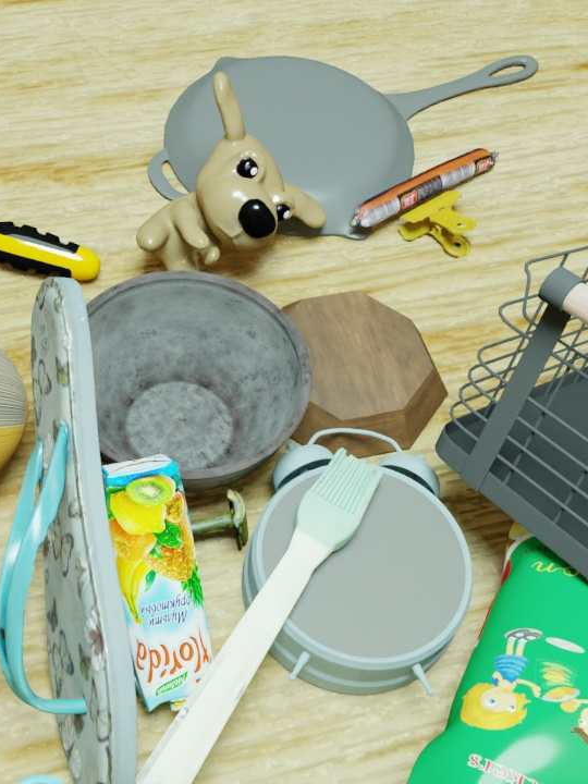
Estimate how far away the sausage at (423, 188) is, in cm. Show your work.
Edges: (351, 223), (494, 152)
True span ≈ 11.8 cm
Span in the image = √((494 − 351)² + (223 − 152)²) = 160 px
Focal length ≈ 1000 px
Distance = focal length × true span / span in the image = 1000 × 11.8 / 160 = 73.8 cm
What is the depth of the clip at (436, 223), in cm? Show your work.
Edges: (399, 226), (475, 225)
True span ≈ 5.4 cm
Span in the image = √((475 − 399)² + (226 − 225)²) = 76 px
Distance = focal length × true span / span in the image = 1000 × 5.4 / 76 = 71.1 cm
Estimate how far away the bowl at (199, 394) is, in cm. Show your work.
Edges: (94, 381), (311, 381)
True span ≈ 12.9 cm
Span in the image = 311 − 94 = 217 px
Distance = focal length × true span / span in the image = 1000 × 12.9 / 217 = 59.4 cm
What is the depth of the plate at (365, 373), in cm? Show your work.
Edges: (364, 293), (364, 457)
True span ≈ 10.5 cm
Span in the image = 457 − 293 = 164 px
Distance = focal length × true span / span in the image = 1000 × 10.5 / 164 = 64.0 cm
